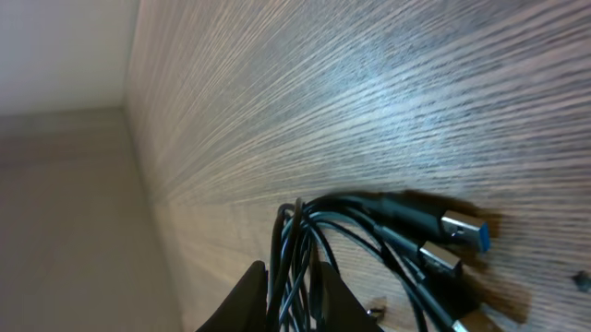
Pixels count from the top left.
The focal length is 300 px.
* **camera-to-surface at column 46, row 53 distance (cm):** 48
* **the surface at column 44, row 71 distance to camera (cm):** 53
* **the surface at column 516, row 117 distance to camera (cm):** 8
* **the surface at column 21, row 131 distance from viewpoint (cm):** 69
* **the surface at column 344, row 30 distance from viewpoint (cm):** 13
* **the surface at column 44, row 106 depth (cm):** 69
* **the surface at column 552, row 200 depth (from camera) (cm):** 8
